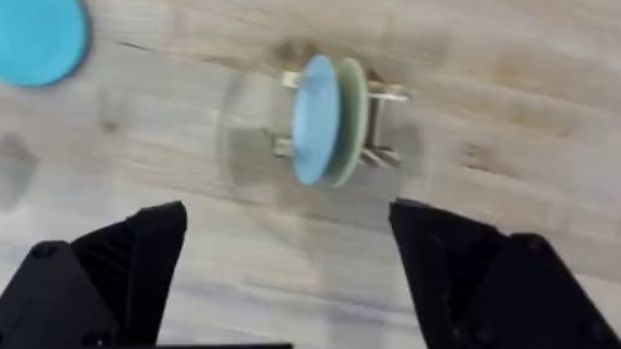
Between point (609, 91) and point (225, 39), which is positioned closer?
point (225, 39)

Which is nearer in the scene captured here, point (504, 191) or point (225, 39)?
point (225, 39)

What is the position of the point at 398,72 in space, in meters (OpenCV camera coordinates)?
(0.090, -0.105, 0.468)

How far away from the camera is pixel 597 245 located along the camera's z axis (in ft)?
1.744

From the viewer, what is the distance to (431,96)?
0.477 metres

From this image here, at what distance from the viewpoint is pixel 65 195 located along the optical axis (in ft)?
1.480

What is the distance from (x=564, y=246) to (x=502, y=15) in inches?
10.58

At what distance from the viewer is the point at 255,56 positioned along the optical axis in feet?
1.470

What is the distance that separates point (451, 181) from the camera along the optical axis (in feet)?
1.631

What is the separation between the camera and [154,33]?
0.432 m

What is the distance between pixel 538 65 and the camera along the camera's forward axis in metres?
0.484

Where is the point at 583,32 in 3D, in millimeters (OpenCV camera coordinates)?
(283, -148, 483)

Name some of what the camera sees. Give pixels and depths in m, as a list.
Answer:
- cream-yellow plate [349,120]: 0.371 m

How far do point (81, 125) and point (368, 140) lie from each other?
11.54 inches

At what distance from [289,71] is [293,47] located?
2.4 centimetres

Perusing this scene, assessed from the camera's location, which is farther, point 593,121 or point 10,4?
point 593,121

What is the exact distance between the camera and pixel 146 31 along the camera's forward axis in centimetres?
43.1

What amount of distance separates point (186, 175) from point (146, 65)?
117 mm
